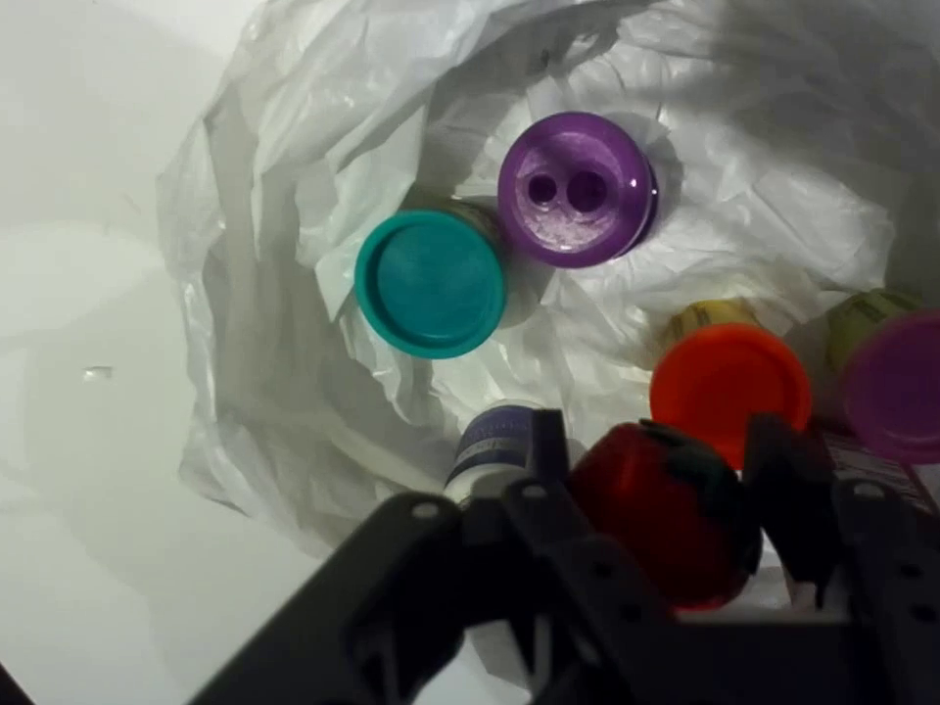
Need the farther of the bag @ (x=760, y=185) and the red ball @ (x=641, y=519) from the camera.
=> the bag
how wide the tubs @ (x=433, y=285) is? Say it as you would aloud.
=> fifty millimetres
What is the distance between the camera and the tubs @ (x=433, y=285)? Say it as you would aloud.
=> two hundred thirty-eight millimetres
